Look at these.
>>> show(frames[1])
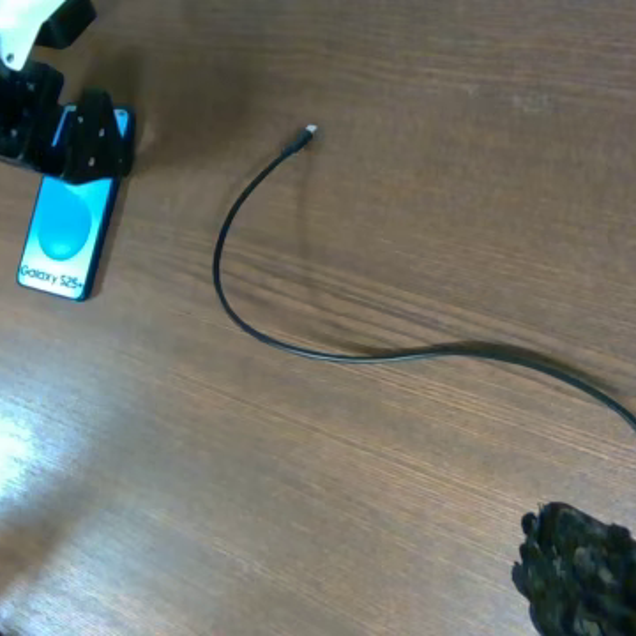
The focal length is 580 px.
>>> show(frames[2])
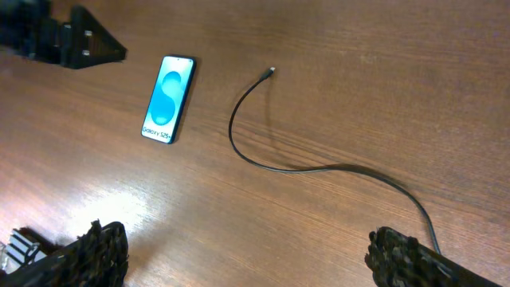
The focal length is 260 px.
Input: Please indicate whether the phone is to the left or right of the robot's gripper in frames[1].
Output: Left.
